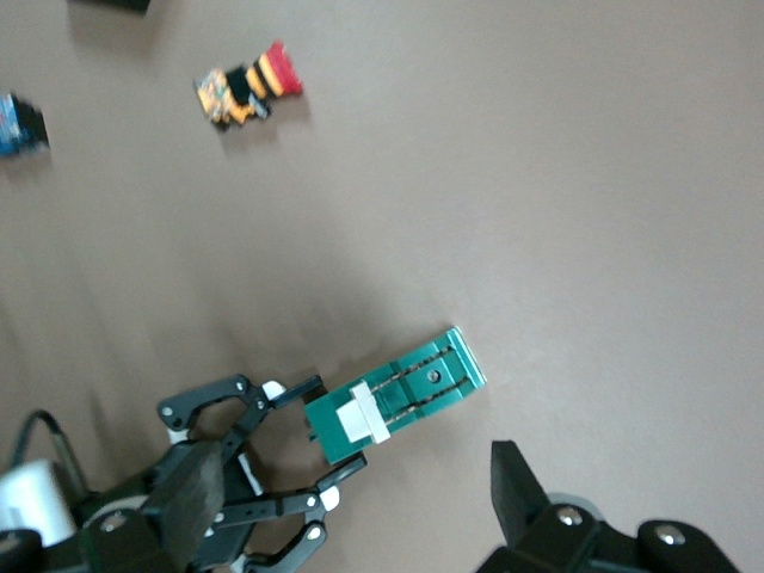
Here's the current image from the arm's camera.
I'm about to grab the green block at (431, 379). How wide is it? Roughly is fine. 4 centimetres
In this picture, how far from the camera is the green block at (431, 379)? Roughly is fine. 30 centimetres
